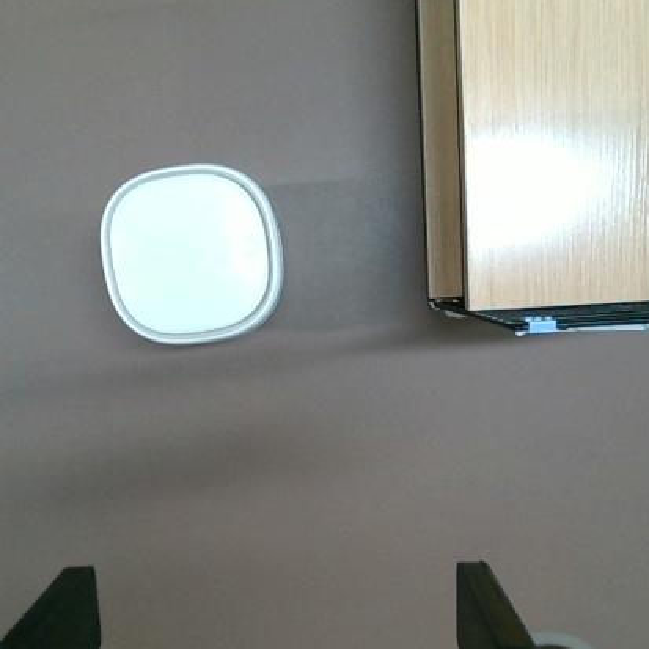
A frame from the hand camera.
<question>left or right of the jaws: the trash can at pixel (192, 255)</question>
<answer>left</answer>
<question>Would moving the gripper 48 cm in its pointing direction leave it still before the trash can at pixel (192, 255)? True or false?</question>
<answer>false</answer>
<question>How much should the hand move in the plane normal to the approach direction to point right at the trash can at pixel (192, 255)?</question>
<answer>left 8.6 cm, up 8.5 cm</answer>
